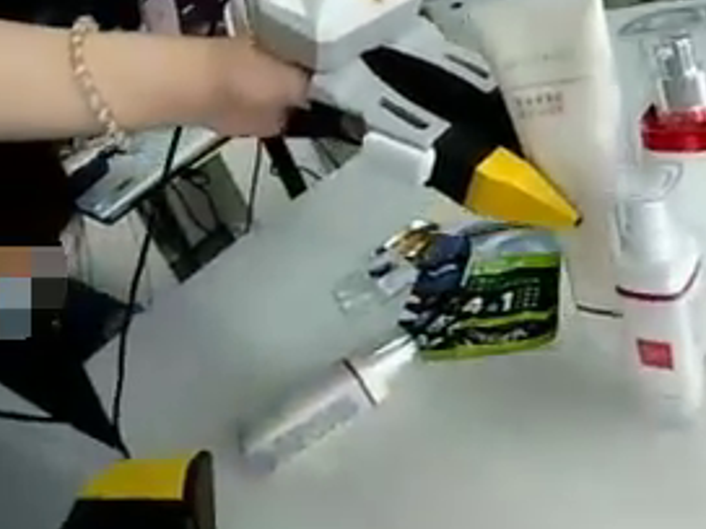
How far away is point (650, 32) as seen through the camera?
0.162m

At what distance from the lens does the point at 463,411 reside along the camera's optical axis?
0.281 m

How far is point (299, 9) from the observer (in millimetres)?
218

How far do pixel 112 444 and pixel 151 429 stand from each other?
0.040 meters

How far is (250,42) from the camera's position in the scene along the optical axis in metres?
0.256

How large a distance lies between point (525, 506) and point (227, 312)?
0.369 m

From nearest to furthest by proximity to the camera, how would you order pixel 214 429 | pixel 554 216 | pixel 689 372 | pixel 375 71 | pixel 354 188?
pixel 689 372
pixel 554 216
pixel 375 71
pixel 214 429
pixel 354 188

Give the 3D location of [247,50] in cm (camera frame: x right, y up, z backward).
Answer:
(-5.6, 10.4, -25.5)

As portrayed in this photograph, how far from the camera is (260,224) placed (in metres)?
0.698

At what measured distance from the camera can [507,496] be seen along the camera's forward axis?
22.2cm

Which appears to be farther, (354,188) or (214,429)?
(354,188)

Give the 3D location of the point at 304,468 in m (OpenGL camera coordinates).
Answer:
(-0.032, -0.116, -0.298)

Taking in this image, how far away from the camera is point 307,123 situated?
0.893 feet

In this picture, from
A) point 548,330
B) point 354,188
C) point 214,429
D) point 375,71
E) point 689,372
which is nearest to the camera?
point 689,372

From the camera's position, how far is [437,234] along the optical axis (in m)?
0.457

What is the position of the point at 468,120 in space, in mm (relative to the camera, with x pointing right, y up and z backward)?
(56, 72, -261)

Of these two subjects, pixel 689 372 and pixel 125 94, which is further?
pixel 125 94

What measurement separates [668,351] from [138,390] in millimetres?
437

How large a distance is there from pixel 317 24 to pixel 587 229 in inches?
5.78

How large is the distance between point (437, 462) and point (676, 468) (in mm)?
115

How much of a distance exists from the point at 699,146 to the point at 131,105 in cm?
27.3

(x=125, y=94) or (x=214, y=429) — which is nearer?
(x=125, y=94)

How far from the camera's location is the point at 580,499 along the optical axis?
0.202 m
